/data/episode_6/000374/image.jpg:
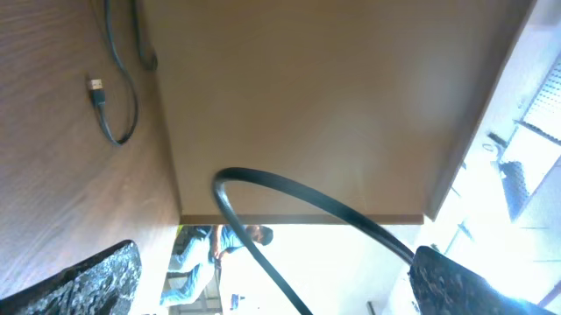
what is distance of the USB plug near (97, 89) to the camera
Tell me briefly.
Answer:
Roughly 14.3 inches from the viewpoint.
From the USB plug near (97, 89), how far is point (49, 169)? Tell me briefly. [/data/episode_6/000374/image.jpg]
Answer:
roughly 5.0 inches
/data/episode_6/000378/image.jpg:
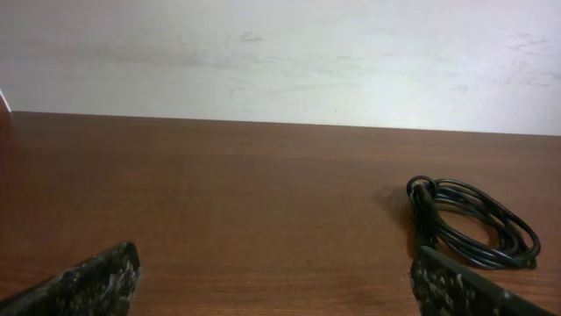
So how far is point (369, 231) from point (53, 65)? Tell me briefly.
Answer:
About 26.2 inches, straight-line.
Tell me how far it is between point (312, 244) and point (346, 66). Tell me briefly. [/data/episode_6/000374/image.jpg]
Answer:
About 100.4 inches.
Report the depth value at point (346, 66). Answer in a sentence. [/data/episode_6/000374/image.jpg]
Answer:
Its depth is about 25.7 inches.
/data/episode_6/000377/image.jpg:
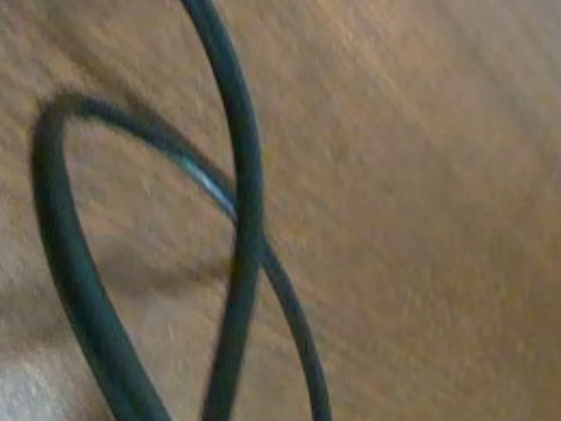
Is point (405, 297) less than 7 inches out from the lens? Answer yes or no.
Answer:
no
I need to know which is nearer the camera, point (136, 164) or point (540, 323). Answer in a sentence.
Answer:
Point (136, 164) is closest.
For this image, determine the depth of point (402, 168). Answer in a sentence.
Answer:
That's 10.4 inches.
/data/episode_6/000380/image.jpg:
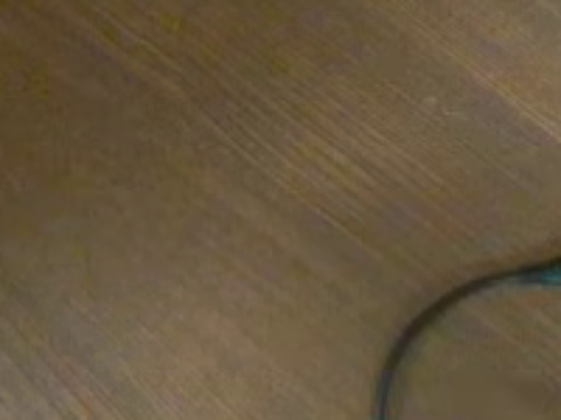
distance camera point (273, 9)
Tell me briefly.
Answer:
Roughly 19.4 inches.
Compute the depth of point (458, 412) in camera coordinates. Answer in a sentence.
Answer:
It's 17.3 inches away.
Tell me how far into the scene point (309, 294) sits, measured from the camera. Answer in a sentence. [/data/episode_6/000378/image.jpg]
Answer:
It's 10.7 inches away.
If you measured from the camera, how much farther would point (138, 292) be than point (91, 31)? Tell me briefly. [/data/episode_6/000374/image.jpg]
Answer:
Just about 5.3 inches.
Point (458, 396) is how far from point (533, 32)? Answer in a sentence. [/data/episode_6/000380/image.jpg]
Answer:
That's roughly 7.7 inches.
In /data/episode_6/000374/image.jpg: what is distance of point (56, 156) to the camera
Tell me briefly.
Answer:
11.6 inches from the camera.
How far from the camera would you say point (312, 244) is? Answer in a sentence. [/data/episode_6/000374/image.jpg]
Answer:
It's roughly 115.9 inches from the lens.
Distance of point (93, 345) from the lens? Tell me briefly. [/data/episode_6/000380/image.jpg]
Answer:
18.3 inches or so.
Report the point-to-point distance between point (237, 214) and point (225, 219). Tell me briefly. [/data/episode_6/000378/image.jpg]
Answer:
Looks like 0.7 inches.
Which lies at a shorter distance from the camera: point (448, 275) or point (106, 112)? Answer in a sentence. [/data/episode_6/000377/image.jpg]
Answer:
Point (106, 112) is closer to the camera.
